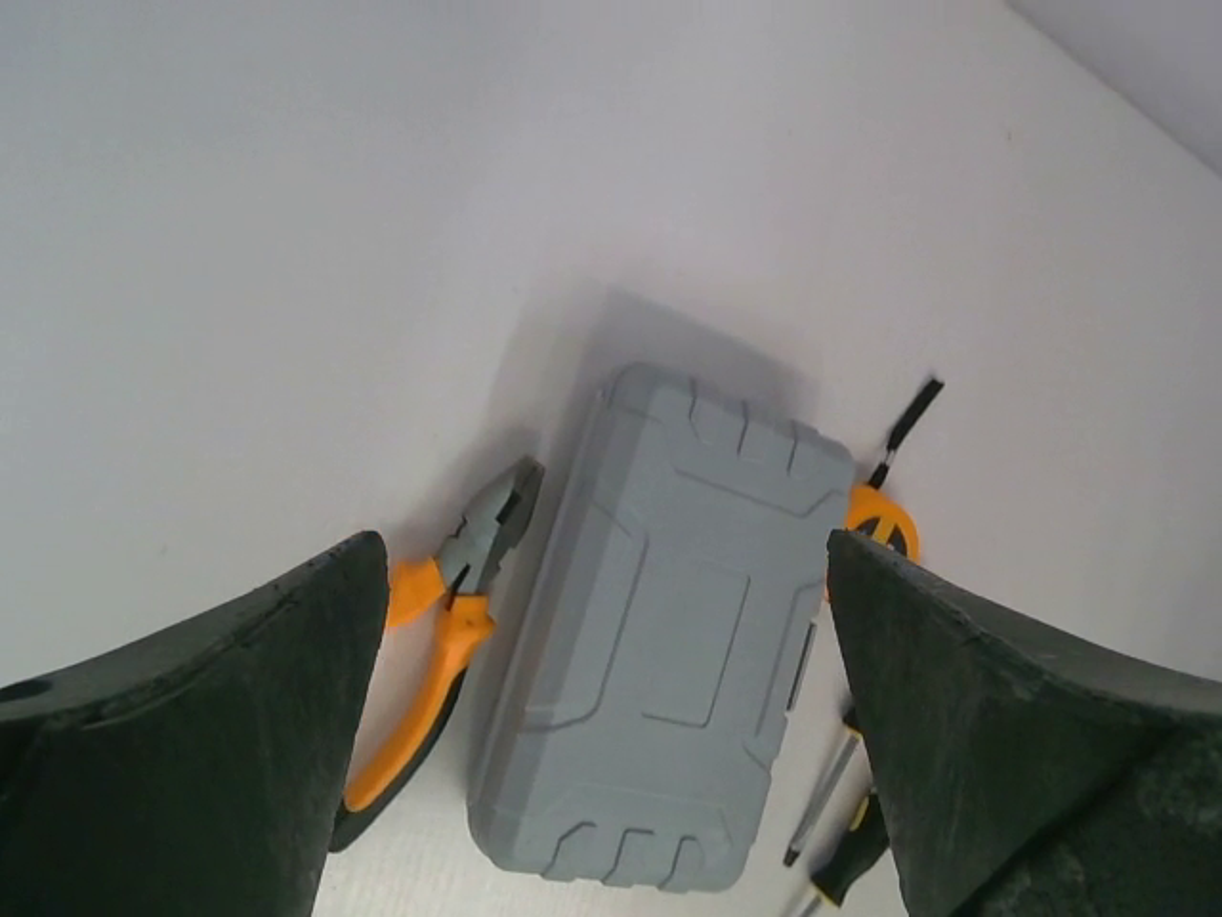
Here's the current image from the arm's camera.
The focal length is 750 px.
the pliers @ (464,568) vs the screwdriver @ (863,841) nearer - the pliers
longest extent of the grey case @ (634,740) - 8in
lens-to-grey case @ (634,740) distance - 11in
